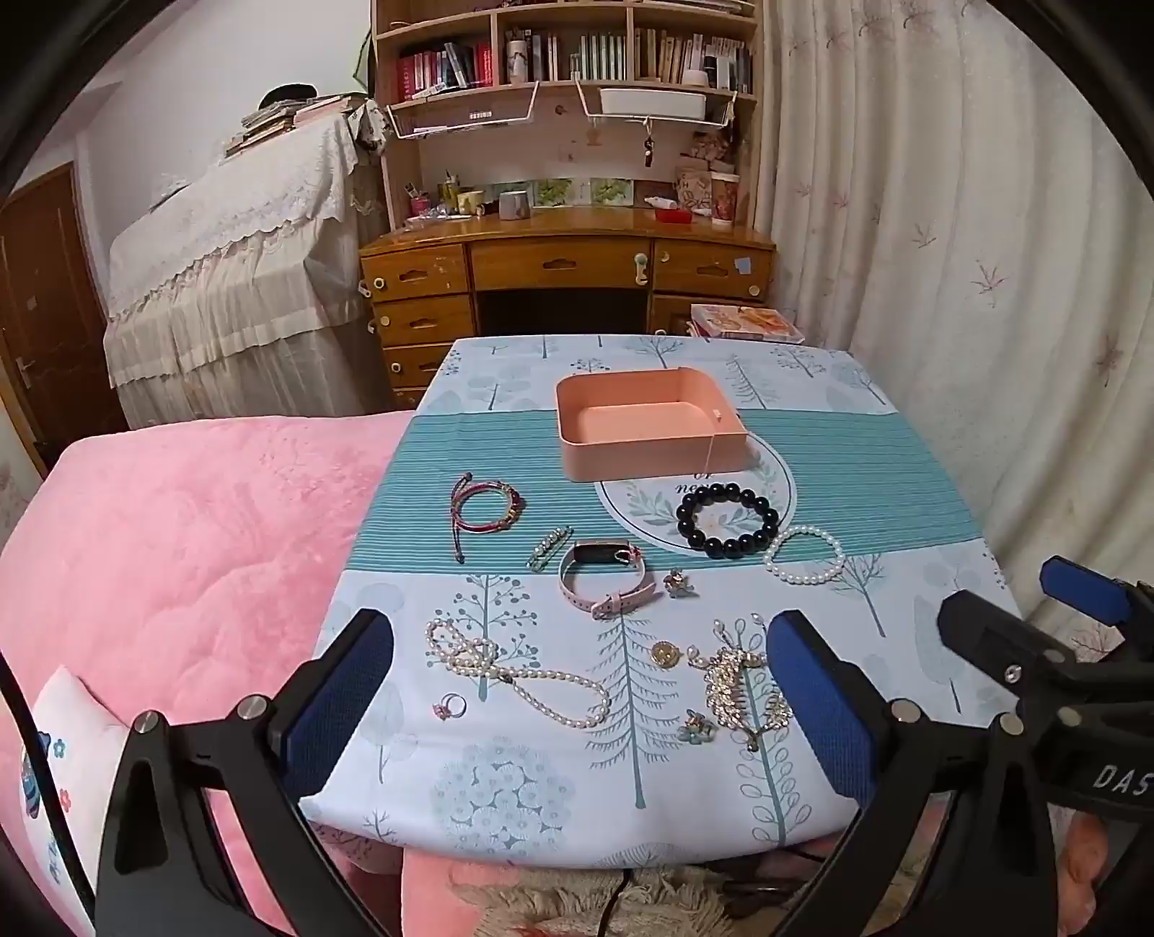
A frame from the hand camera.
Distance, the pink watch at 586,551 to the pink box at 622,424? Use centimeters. 18.9 centimeters.
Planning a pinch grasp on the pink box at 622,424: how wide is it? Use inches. 7.4 inches.
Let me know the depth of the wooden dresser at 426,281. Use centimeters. 112.0 centimeters.
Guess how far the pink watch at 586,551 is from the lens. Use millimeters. 346 millimeters.
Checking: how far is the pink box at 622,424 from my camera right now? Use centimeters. 48.6 centimeters.
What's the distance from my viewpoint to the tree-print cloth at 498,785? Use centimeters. 22.9 centimeters.
